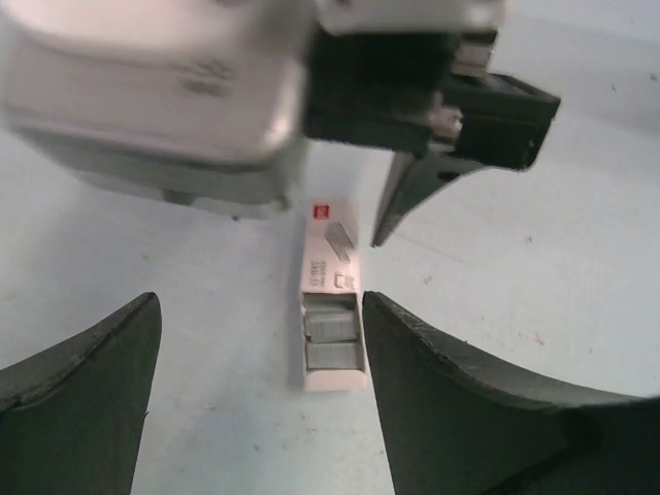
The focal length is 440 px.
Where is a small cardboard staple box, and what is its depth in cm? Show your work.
Location: (335, 368)
Opposite edges: (325, 201), (336, 390)
Size in pixels = sqrt((336 - 325)^2 + (390 - 201)^2) = 189 px
Physical size ≈ 9.7 cm
Depth = focal length * physical size / size in pixels = 440 * 9.7 / 189 = 22.6 cm
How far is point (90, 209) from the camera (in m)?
0.276
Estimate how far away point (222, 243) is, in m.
0.257
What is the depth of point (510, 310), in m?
0.225
